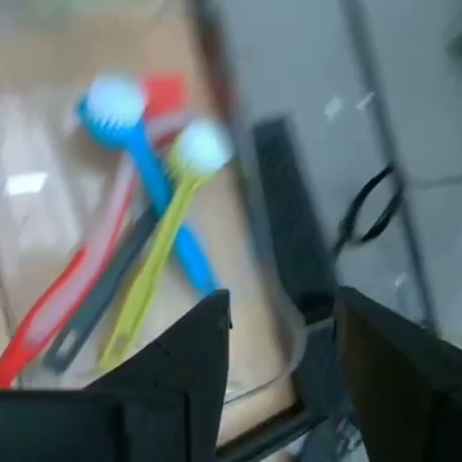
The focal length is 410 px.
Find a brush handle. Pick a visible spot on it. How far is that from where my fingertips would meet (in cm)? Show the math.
Where the fingertips would meet: at (277, 303), depth ≈ 10.9 cm
Brush handle: at (69, 342), depth ≈ 30.8 cm
Forward = object depth - fingertip depth = 30.8 - 10.9 = 19.9 cm
Right of the fingertips ≈ -13.6 cm
Down from the fingertips ≈ 6.3 cm
Distance = sqrt(forward^2 + right^2 + down^2) = sqrt(19.9^2 + (-13.6)^2 + 6.3^2) = 24.9 cm
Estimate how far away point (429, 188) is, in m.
1.721
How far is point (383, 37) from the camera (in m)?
1.674
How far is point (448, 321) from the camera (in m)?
1.710
